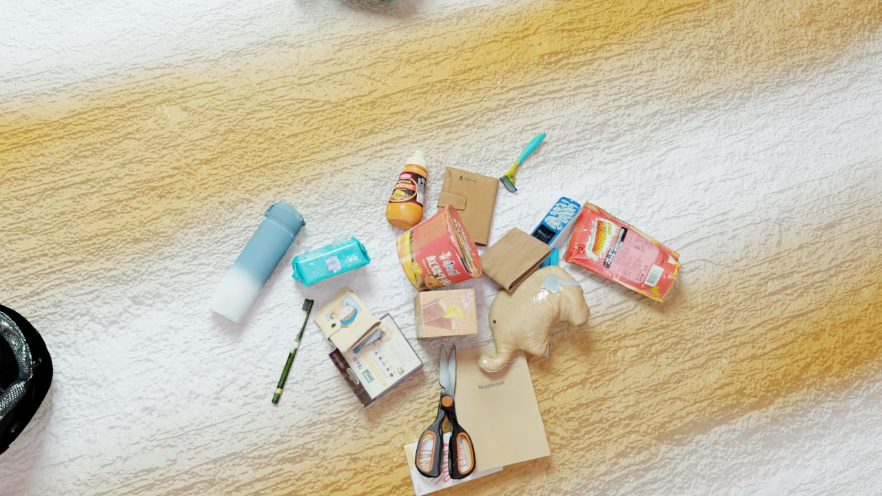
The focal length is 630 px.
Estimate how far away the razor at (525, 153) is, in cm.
120.1
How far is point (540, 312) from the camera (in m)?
1.080
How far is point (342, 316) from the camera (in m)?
1.059
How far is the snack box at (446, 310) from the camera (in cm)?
109.5
